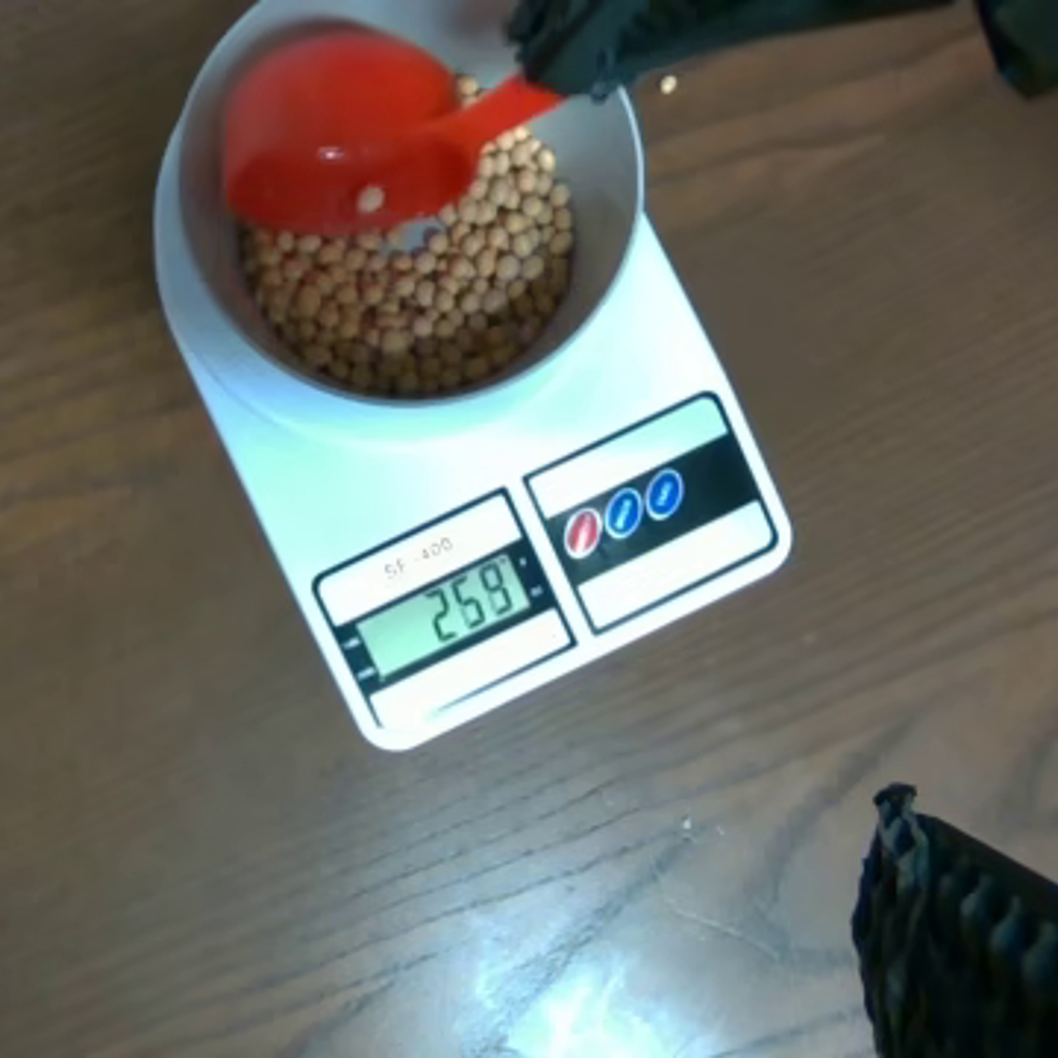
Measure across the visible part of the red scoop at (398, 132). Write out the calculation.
True size ≈ 6.8 cm
Edge pixels: (224, 132), (504, 132)
Size in the image = 504 - 224 = 280 px
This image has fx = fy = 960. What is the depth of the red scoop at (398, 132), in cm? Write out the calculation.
Distance = focal length * true size / size in the image = 960 * 6.8 / 280 = 23.3 cm
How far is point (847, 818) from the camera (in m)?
0.313
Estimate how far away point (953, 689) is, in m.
0.317
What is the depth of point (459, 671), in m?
0.298
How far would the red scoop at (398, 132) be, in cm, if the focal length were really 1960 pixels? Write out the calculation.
Distance = focal length * true size / size in the image = 1960 * 6.8 / 280 = 47.6 cm
